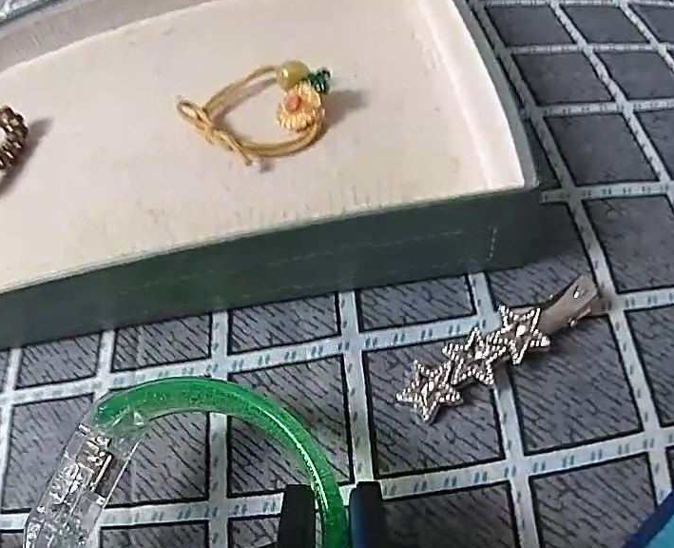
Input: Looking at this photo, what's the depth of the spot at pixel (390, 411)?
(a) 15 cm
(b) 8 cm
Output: (a)
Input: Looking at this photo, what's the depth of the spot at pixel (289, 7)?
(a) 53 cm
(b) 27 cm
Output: (b)
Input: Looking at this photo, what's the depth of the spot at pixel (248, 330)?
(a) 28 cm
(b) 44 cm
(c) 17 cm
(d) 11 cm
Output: (c)
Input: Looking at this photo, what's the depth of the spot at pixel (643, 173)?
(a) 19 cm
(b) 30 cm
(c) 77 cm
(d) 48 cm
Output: (a)
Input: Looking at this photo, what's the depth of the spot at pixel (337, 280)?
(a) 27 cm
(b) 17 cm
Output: (b)
